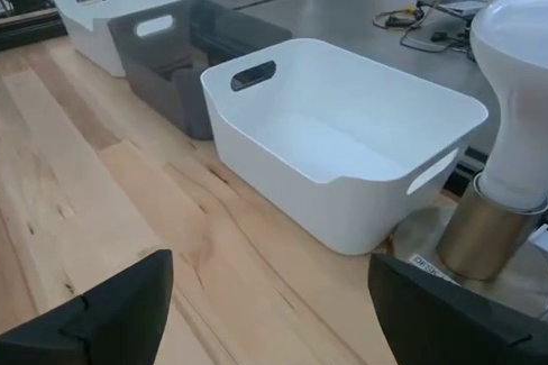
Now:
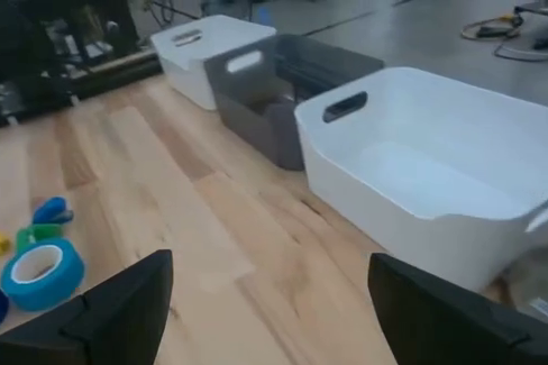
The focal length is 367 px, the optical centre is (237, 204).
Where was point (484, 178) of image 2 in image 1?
[379, 148]
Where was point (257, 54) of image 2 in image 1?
[169, 19]
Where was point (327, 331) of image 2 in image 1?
[229, 297]
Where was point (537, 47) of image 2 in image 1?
[434, 39]
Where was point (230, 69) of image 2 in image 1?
[139, 32]
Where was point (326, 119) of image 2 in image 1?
[234, 88]
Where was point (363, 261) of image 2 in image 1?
[269, 229]
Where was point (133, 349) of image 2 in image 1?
on the gripper
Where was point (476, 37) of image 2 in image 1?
[386, 26]
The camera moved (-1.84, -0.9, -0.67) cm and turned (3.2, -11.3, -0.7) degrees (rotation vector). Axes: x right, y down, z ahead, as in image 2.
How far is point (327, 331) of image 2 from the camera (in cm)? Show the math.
In image 1: (229, 297)
Lens distortion: small
Without the rotation = (229, 297) rotated by (-3.2, 11.3, 0.7) degrees = (301, 321)
Shift in x = 301 - 327 = -26 px
Pixels from centre = 301 - 237 = 64 px
Depth = (focal length * move right - pixels from centre * move ahead) / shift = (367 * (-1.84) - 64 * (-0.67)) / (-26) = (-675.28 - (-42.88)) / (-26) = -632.4 / (-26) = 24.3 cm
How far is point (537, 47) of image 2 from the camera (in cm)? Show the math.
In image 1: (434, 39)
Lens distortion: small
Without the rotation = (434, 39) rotated by (-3.2, 11.3, 0.7) degrees = (535, 45)
Shift in x = 535 - 537 = -2 px, too small to triangulate
Estimated depth ~ 248.6 cm
